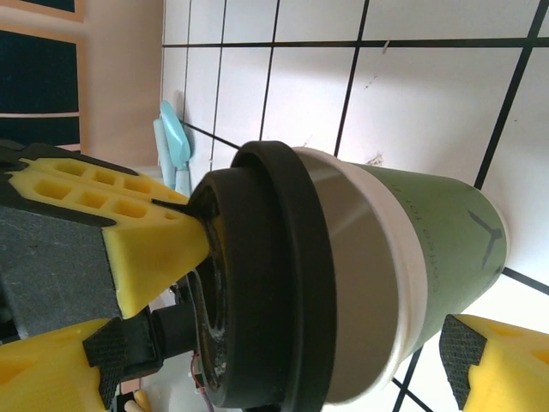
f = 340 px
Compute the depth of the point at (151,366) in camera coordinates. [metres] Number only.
0.382

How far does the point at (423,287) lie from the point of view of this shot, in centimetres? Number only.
9.2

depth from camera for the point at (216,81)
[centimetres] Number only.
38.6

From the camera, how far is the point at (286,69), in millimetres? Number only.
282

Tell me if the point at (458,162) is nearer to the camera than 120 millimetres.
no

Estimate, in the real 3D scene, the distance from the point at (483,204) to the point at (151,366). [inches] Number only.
14.8

